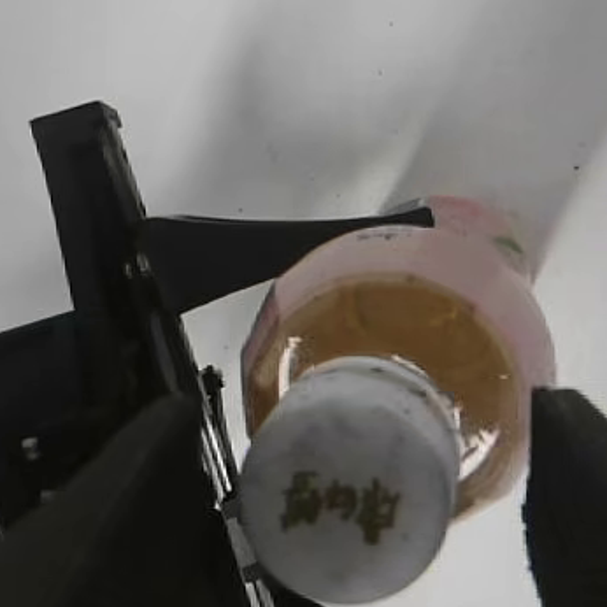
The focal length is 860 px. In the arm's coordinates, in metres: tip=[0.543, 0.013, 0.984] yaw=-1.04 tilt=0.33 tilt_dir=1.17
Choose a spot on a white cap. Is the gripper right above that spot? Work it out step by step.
White cap: pixel (353, 464)
Where the gripper would land: (365, 455)
Error right in the picture: about -0.001 m
Error up in the picture: about 0.001 m
Picture right, in the arm's axes = (cos(yaw), sin(yaw)) = (cos(-1.04), sin(-1.04)) = (0.506, -0.862)
Picture up, in the arm's axes = (-sin(yaw), cos(yaw)) = (0.862, 0.506)
Move = error right * picture right + error up * picture up = -0.001 * (0.506, -0.862) + 0.001 * (0.862, 0.506) = (0.000, 0.001) m
Goal = tip + move = (0.543, 0.013) + (0.000, 0.001) = (0.543, 0.014) m
Distance to move = sqrt(0.000^2 + 0.001^2) = 0.001 m
Lined up (within 0.02 m)? 0.001 < 0.02, so yes
